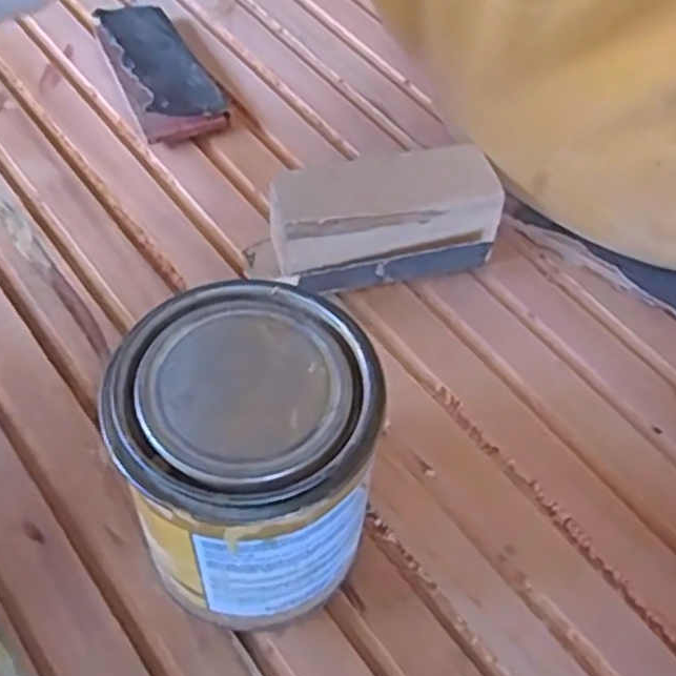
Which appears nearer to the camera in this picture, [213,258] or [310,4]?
[213,258]

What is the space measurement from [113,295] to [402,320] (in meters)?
0.141

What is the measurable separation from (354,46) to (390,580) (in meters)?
0.346

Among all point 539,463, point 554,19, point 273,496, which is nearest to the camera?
point 273,496

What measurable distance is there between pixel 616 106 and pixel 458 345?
0.135m

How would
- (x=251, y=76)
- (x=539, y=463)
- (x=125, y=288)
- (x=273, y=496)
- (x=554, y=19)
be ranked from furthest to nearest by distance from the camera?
(x=251, y=76)
(x=125, y=288)
(x=539, y=463)
(x=554, y=19)
(x=273, y=496)

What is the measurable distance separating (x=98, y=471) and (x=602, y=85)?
0.814ft

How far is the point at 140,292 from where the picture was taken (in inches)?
15.64

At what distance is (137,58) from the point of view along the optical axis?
0.471 metres

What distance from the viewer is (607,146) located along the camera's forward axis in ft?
1.039

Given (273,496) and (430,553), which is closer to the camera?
(273,496)

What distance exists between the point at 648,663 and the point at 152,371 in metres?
0.217

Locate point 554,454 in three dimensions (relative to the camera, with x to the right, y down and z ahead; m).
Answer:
(0.096, 0.052, 0.355)

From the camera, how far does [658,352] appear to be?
0.389 meters

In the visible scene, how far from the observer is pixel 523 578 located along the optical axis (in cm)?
32.4

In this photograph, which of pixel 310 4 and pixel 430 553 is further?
pixel 310 4

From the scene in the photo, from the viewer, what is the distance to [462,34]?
1.024 ft

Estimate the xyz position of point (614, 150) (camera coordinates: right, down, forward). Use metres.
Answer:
(0.109, -0.074, 0.316)

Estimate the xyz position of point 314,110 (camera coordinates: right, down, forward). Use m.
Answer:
(-0.014, -0.135, 0.482)

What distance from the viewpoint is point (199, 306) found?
257 mm

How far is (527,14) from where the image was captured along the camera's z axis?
0.275 meters

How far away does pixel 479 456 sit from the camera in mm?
352

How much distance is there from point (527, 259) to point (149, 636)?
0.257m
